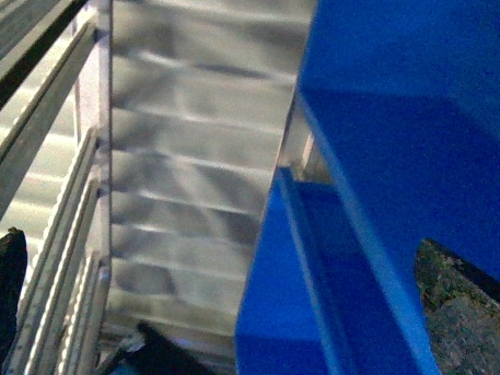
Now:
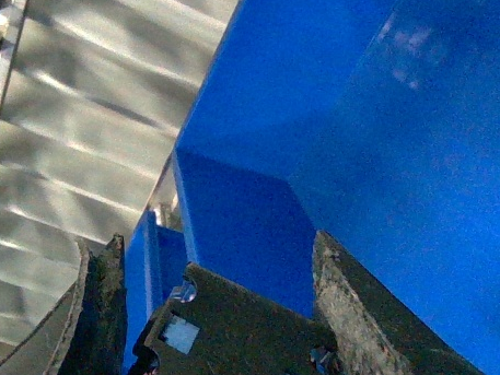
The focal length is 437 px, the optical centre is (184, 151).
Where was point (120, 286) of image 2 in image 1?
on the gripper
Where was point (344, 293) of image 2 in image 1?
on the gripper
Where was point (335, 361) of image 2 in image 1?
on the gripper
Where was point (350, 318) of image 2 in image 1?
on the gripper
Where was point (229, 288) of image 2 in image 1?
on the gripper
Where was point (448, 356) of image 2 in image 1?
on the gripper
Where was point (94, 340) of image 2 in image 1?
on the gripper
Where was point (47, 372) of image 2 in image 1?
on the gripper
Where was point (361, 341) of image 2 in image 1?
on the gripper
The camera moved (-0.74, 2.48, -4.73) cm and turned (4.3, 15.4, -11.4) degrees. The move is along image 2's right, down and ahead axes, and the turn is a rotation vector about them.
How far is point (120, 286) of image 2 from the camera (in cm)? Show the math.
Same point in image 1: it moves with the camera, so can't triangulate
Depth: about 7.6 cm
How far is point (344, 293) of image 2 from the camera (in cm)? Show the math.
Same point in image 1: it moves with the camera, so can't triangulate
Depth: about 7.6 cm
